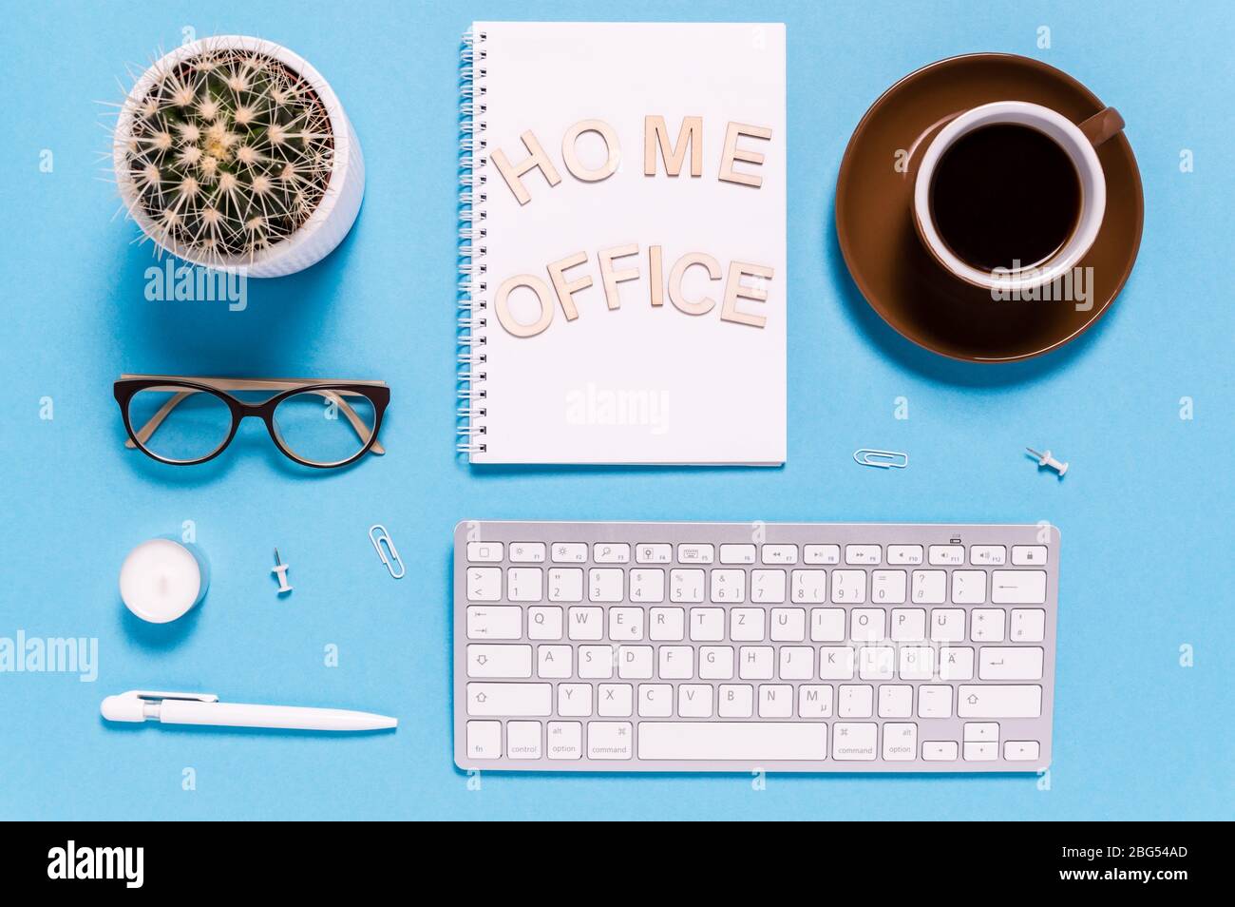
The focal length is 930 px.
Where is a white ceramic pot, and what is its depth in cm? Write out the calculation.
Location: (330, 202)
Endpoints: (142, 77), (345, 235)
Size in pixels = sqrt((345 - 142)^2 + (235 - 77)^2) = 257 px
True size ≈ 10.9 cm
Depth = focal length * true size / size in pixels = 930 * 10.9 / 257 = 39.4 cm
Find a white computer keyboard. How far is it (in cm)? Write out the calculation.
Location: (751, 644)
Endpoints: (455, 649), (1053, 644)
Size in pixels = sqrt((1053 - 455)^2 + (649 - 644)^2) = 598 px
True size ≈ 28.5 cm
Depth = focal length * true size / size in pixels = 930 * 28.5 / 598 = 44.3 cm
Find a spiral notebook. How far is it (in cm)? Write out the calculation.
Location: (621, 244)
Endpoints: (621, 26), (625, 460)
Size in pixels = sqrt((625 - 621)^2 + (460 - 26)^2) = 434 px
True size ≈ 20.4 cm
Depth = focal length * true size / size in pixels = 930 * 20.4 / 434 = 43.7 cm
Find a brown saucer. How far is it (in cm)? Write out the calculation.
Location: (901, 246)
Endpoints: (918, 70), (1021, 357)
Size in pixels = sqrt((1021 - 918)^2 + (357 - 70)^2) = 305 px
True size ≈ 14.1 cm
Depth = focal length * true size / size in pixels = 930 * 14.1 / 305 = 43.0 cm
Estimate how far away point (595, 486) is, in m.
0.452
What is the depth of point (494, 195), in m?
0.440
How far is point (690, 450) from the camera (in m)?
0.447
